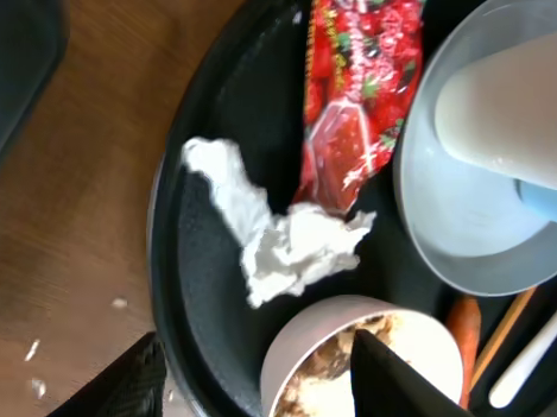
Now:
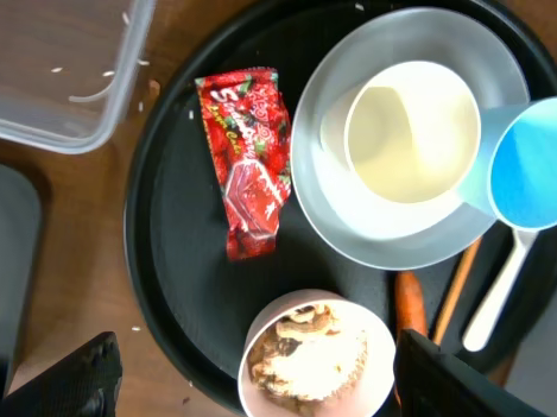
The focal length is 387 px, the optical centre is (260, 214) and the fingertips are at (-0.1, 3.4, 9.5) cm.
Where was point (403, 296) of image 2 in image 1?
[461, 327]
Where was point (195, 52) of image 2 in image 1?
out of view
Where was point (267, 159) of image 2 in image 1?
[374, 109]
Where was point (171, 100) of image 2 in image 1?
out of view
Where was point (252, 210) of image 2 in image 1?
[329, 172]
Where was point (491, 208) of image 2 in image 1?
out of view
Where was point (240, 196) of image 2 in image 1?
[323, 148]
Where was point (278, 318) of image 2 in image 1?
[341, 329]
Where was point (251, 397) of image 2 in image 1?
out of view
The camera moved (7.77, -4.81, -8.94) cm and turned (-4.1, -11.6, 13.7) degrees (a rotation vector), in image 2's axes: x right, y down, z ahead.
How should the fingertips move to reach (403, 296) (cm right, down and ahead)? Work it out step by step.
Match in image 1: (461, 327)
Lens distortion: small
With the camera's turn undone = (461, 327) rotated by (4.1, 11.6, -13.7) degrees = (591, 245)
Parallax in x = 591 − 403 = 188 px
Pixels from centre = 591 − 260 = 331 px
Depth = (focal length × move right − pixels from centre × move ahead) ÷ parallax = (387 × 7.77 − 331 × (-8.94)) ÷ 188 = (3006.99 − (-2959.14)) ÷ 188 = 5966.13 ÷ 188 = 31.7 cm
Right of the camera = (x − centre x) × depth ÷ focal length = (403 − 260) × 31.7 ÷ 387 = 11.7 cm
Down from the camera = (y − centre y) × depth ÷ focal length = (296 − 214) × 31.7 ÷ 387 = 6.7 cm
Offset = (right, down, depth) − fingertips = (11.7, 6.7, 31.7) − (-0.1, 3.4, 9.5) = (11.8, 3.3, 22.2) cm
Is that point where the fingertips would close? no
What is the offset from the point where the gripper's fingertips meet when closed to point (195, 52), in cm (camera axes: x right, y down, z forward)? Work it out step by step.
Match in image 1: out of view, so can't triangulate
Depth ≈ 25.0 cm
Right of the camera = (x − centre x) × depth ÷ focal length = (195 − 260) × 25.0 ÷ 387 = -4.2 cm
Down from the camera = (y − centre y) × depth ÷ focal length = (52 − 214) × 25.0 ÷ 387 = -10.5 cm
Offset = (right, down, depth) − fingertips = (-4.2, -10.5, 25.0) − (-0.1, 3.4, 9.5) = (-4.1, -13.9, 15.5) cm
Is that point where the fingertips would close? no
